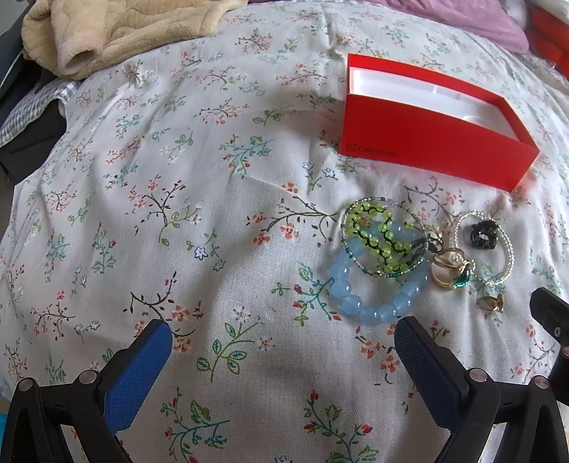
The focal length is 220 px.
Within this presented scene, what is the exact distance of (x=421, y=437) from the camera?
98mm

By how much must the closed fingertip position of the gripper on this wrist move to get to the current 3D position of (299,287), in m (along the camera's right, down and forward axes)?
(0.009, -0.007, 0.019)

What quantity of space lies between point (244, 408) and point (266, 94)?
0.280 metres

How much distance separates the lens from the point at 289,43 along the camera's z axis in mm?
316

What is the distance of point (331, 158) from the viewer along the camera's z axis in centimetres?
19.7

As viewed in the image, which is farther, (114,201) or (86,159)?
(86,159)

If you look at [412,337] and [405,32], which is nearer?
[412,337]

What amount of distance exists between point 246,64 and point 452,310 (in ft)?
1.168

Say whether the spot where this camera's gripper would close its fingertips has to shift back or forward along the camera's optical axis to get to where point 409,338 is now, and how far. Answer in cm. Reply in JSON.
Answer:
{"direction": "back", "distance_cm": 3.8}

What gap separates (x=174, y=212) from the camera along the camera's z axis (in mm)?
182

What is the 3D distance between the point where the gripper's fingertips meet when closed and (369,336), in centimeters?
5.3

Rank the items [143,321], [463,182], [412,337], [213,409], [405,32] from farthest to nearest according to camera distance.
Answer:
1. [405,32]
2. [463,182]
3. [143,321]
4. [213,409]
5. [412,337]

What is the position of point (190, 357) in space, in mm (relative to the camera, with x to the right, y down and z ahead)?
(-54, 67, 130)

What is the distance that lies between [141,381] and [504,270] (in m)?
0.235

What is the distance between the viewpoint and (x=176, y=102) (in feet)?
0.888

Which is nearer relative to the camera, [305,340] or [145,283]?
[305,340]

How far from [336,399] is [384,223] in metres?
0.116

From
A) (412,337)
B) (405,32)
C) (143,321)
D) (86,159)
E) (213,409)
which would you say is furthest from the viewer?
(405,32)

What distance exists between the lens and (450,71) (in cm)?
28.0

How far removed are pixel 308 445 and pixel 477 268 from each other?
0.530ft

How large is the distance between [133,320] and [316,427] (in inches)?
5.13

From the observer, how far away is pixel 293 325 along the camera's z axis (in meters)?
0.138

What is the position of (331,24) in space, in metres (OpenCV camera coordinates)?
(0.076, -0.347, 0.308)

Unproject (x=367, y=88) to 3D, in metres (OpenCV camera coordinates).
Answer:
(0.075, -0.136, 0.198)

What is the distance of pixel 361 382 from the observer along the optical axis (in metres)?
0.121

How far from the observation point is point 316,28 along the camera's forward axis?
1.013ft

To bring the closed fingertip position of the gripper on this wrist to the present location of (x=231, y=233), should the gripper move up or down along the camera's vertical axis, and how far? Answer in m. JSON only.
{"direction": "up", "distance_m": 0.039}
